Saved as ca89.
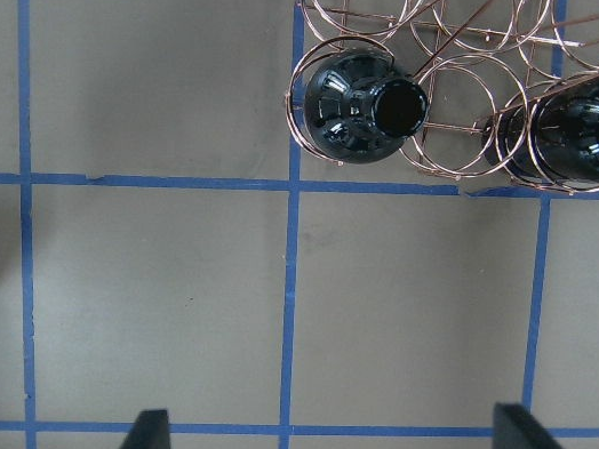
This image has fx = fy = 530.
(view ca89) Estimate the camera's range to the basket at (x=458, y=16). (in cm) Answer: 48.2
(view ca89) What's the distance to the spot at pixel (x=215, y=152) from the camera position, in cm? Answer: 48.5
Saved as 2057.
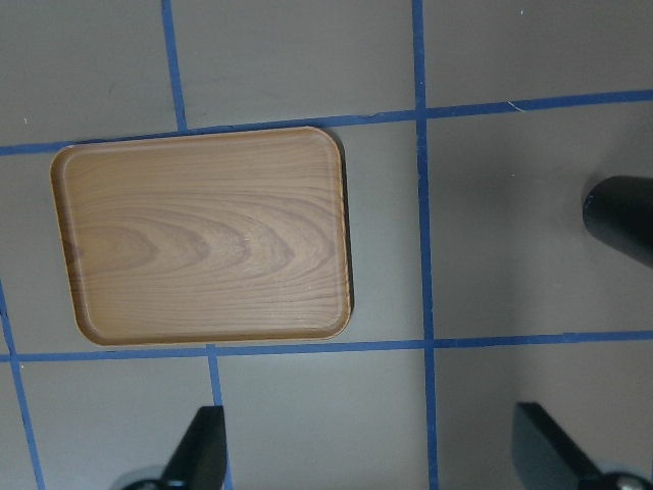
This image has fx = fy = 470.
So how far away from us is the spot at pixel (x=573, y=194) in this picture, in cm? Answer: 47.0
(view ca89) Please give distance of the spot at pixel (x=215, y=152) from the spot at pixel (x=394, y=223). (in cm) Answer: 18.0
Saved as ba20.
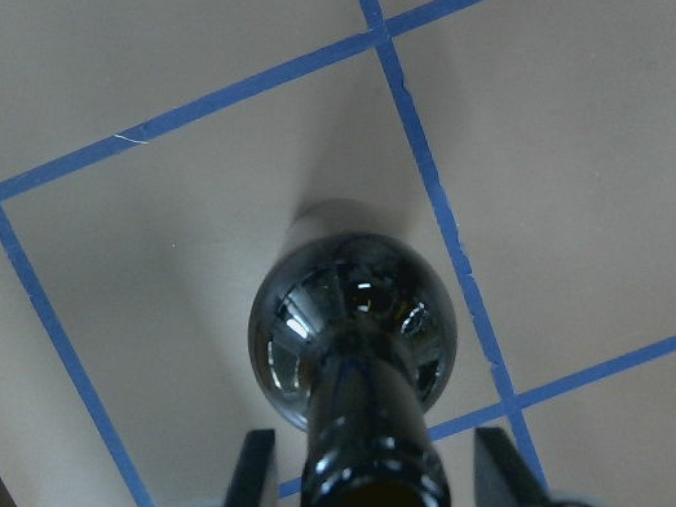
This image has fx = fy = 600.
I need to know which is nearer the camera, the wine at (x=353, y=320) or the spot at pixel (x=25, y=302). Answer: wine at (x=353, y=320)
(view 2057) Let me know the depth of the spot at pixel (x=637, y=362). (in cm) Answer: 49.8
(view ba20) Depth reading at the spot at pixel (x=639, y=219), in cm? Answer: 36.1
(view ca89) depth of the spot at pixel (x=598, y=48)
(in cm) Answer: 49.1
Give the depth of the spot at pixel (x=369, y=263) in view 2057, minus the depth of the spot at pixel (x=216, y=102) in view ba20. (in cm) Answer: 16.5
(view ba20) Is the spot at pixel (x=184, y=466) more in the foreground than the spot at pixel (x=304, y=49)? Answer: no
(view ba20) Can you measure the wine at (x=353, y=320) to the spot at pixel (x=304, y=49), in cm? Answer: 19.7
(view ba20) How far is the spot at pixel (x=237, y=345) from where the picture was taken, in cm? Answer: 36.9
